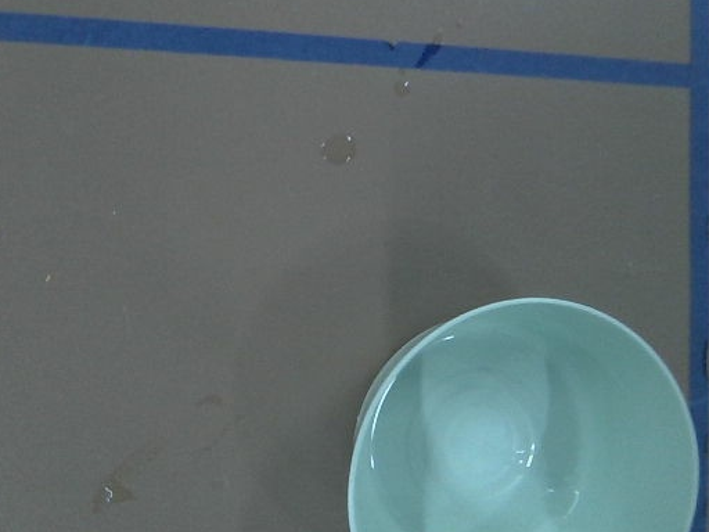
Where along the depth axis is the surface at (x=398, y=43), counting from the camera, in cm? About 24.5cm.
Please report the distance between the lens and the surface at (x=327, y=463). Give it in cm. Maybe 24.5cm.
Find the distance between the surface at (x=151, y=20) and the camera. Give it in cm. The surface at (x=151, y=20) sits about 22.7cm away.
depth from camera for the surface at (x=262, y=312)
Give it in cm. I'd estimate 23.8cm.
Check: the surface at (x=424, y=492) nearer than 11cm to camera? Nope.
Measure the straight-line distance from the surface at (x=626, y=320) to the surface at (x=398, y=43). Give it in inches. Looks like 5.7in.
